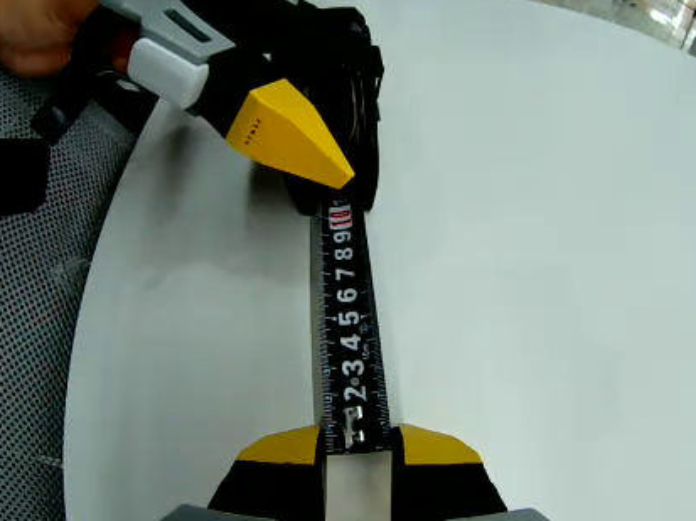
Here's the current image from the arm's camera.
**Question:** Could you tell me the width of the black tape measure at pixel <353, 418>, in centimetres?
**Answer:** 2.3 centimetres

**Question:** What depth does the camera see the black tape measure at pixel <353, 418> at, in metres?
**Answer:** 0.108 metres

